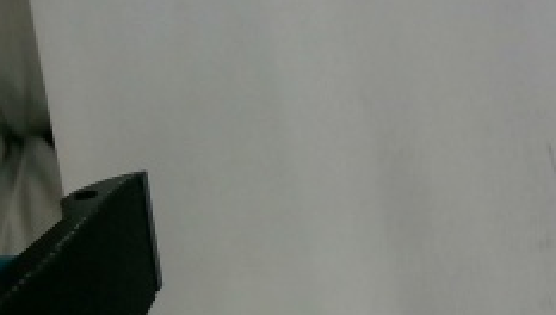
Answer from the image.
What's the depth to the spot at pixel (161, 144)?
=> 27.0 cm.
what is distance between the spot at pixel (122, 215) and the spot at pixel (161, 144)
=> 18.4 cm.
I want to know how far the spot at pixel (392, 158) is from the camera.
=> 24.8 cm.
What depth would a depth sensor at the camera report for the spot at pixel (349, 79)?
=> 25.6 cm.
